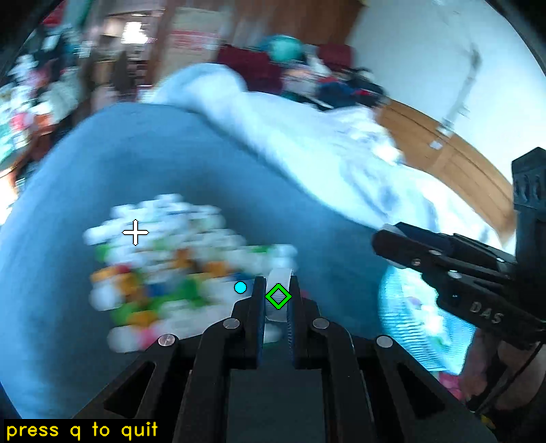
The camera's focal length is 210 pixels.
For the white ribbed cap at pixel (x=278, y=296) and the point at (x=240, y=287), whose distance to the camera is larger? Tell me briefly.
The point at (x=240, y=287) is the farther one.

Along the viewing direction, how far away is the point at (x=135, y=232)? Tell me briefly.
About 27.5 centimeters.

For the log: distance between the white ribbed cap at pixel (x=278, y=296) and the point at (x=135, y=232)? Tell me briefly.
About 27.7 centimeters, straight-line.

